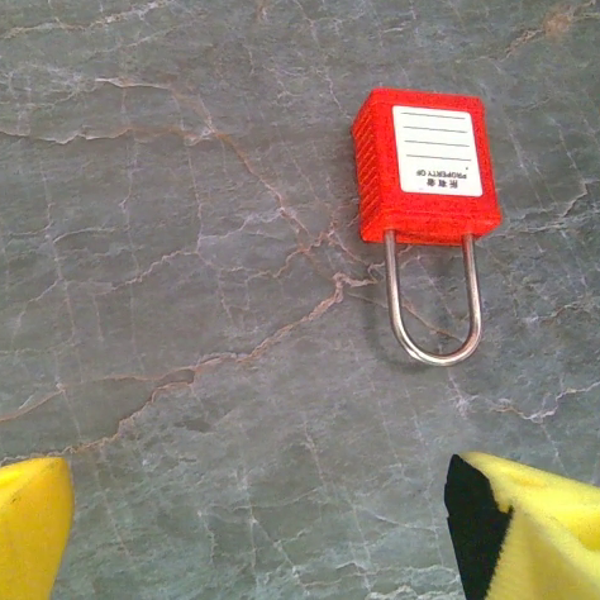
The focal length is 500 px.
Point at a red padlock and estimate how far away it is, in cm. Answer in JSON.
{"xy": [424, 170], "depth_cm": 15.1}
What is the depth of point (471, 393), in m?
0.156
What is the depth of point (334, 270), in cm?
15.9
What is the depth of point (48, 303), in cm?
14.3
